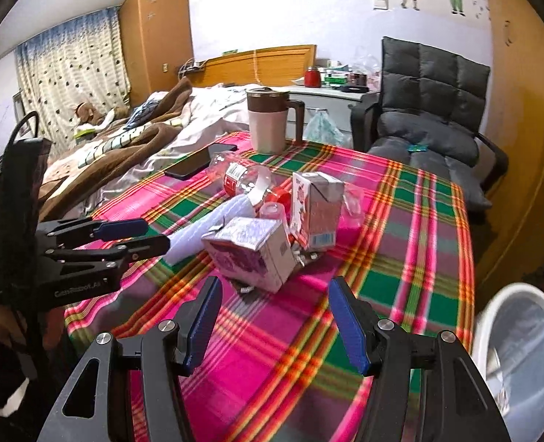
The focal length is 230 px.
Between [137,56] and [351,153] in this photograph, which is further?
[137,56]

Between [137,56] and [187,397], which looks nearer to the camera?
[187,397]

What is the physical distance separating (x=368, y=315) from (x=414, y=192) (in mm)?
328

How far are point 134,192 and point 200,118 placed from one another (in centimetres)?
68.4

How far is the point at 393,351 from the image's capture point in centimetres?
5.9

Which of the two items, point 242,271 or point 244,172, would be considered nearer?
point 242,271

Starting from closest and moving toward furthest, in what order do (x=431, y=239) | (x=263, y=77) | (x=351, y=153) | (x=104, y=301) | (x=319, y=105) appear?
(x=104, y=301) < (x=431, y=239) < (x=351, y=153) < (x=319, y=105) < (x=263, y=77)

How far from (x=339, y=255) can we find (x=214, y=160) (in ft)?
0.73

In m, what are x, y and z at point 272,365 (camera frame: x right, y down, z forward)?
(0.000, 0.111, 0.149)

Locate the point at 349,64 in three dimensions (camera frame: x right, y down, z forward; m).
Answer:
(0.452, -0.915, 1.029)

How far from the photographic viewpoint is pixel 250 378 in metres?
0.14

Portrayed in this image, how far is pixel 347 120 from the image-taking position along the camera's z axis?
81.6cm

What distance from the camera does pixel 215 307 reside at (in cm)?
10.2

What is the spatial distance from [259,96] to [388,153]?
40.4 cm

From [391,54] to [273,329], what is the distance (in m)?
0.88

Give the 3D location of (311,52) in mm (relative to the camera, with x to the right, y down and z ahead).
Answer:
(233, -1009, 1060)

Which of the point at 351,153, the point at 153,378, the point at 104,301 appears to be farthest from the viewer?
the point at 351,153

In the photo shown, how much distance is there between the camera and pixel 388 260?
22.2 centimetres

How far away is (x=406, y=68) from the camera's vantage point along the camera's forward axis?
1.794 feet

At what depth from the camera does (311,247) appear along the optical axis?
22.1cm

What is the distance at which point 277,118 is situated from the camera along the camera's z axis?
406mm

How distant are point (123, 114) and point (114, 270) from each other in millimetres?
2658

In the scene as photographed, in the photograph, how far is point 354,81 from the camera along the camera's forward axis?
82.6 cm
